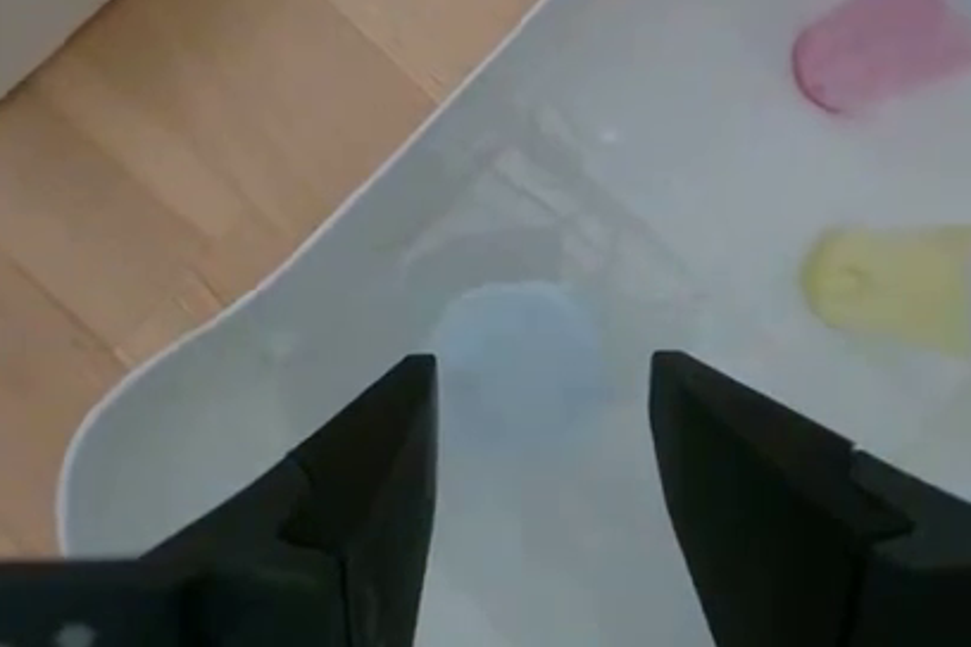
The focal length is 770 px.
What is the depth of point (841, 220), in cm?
17.7
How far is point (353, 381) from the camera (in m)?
0.176
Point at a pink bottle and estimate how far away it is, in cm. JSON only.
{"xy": [903, 36], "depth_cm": 13.5}
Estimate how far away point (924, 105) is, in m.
0.175
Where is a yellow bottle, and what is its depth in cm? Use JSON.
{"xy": [912, 286], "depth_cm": 14.0}
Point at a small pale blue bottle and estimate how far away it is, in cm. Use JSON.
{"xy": [520, 362], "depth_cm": 17.7}
